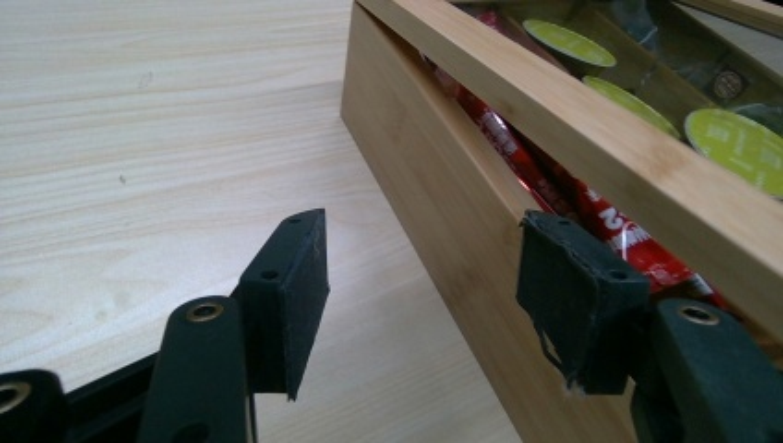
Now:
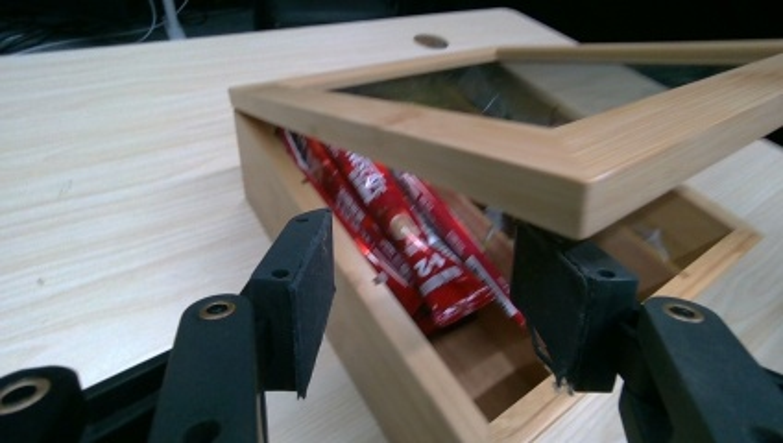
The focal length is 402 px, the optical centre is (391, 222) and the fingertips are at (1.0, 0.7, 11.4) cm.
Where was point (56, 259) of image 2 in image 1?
[138, 157]
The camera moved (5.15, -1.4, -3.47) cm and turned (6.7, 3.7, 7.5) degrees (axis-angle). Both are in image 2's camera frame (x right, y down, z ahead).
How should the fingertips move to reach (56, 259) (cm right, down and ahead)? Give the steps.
Same point in image 1: (138, 157)
Lens distortion: small
With the camera's turn undone = (138, 157) rotated by (-6.7, -3.7, -7.5) degrees = (99, 239)
Parallax in x = 99 - 56 = 43 px
Pixels from centre = 99 - 391 = -292 px
Depth = (focal length * move right - pixels from centre * move ahead) / parallax = (402 * 5.15 - (-292) * (-3.47)) / 43 = (2070.3 - 1013.24) / 43 = 1057.06 / 43 = 24.6 cm
Right of the camera ≈ -20.7 cm
Down from the camera ≈ 2.3 cm
From the fingertips = (right, down, depth) - fingertips = (-20.7, 2.3, 24.6) - (1.0, 0.7, 11.4) = (-21.7, 1.6, 13.2) cm
Would the fingertips close on that exact spot? no
